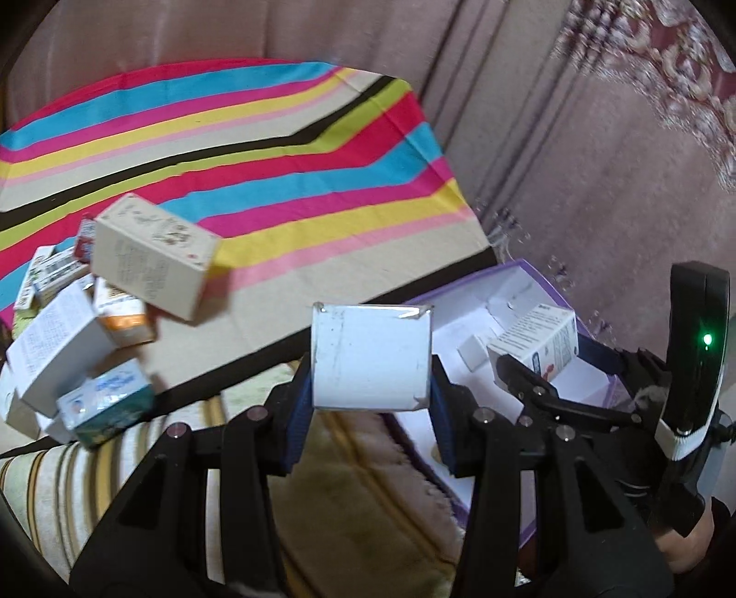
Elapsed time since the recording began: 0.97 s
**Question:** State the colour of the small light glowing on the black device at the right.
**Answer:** green

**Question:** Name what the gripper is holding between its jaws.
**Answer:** a white box

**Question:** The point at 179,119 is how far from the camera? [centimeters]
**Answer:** Roughly 38.1 cm from the viewpoint.

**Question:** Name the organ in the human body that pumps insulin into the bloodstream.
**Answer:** the pancreas

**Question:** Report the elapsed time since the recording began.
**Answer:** 0.97 s

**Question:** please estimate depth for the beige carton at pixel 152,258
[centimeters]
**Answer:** 14.6 cm or so.

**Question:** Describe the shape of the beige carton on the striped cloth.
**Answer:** a rectangular box

